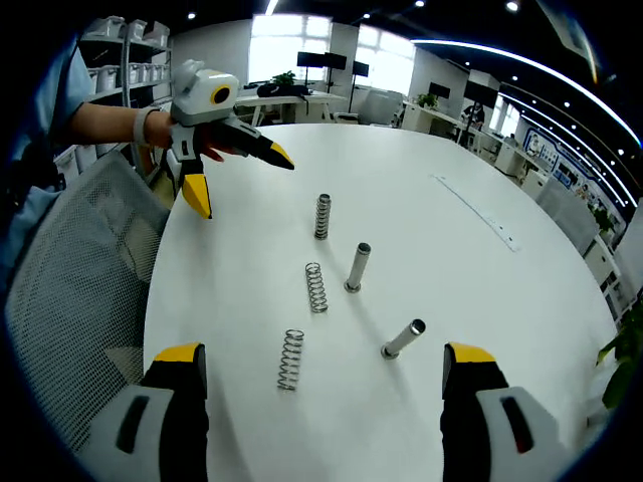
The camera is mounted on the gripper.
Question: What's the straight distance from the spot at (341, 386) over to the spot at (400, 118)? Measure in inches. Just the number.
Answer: 165.4

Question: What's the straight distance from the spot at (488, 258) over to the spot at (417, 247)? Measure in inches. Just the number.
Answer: 5.6

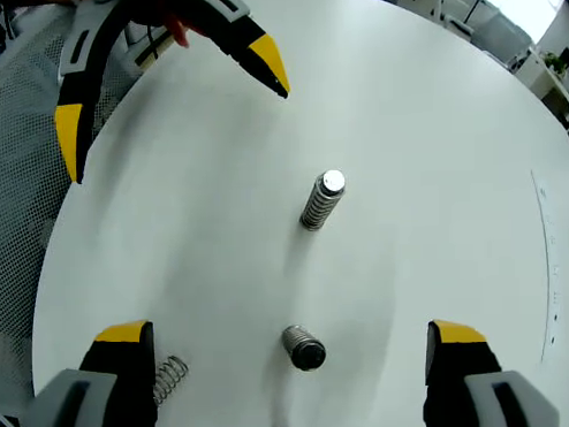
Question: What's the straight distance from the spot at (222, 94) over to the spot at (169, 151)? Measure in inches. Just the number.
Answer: 3.1

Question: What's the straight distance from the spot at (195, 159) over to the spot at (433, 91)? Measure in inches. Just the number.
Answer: 12.1

